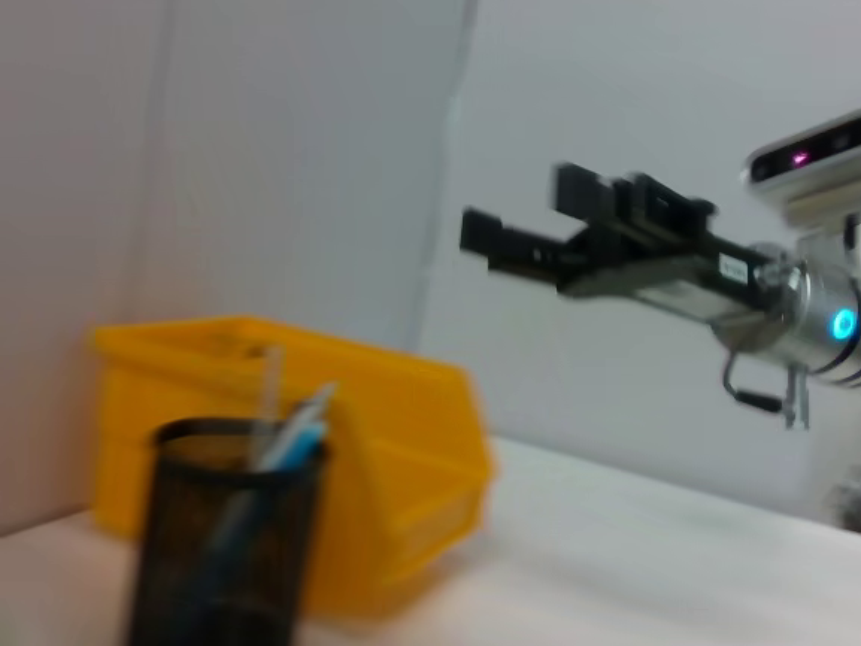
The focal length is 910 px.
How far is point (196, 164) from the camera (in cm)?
61.1
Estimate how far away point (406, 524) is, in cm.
47.2
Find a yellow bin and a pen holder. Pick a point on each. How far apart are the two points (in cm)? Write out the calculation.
Yellow bin: pixel (406, 482), depth ≈ 59.2 cm
Pen holder: pixel (224, 557), depth ≈ 39.3 cm
Difference in the image plane ≈ 6.5 cm
Depth difference = 59.2 - 39.3 = 19.9 cm
Total distance = √(difference in the image plane² + depth difference²) = √(6.5² + 19.9²) = 20.9 cm
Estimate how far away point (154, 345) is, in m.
0.522
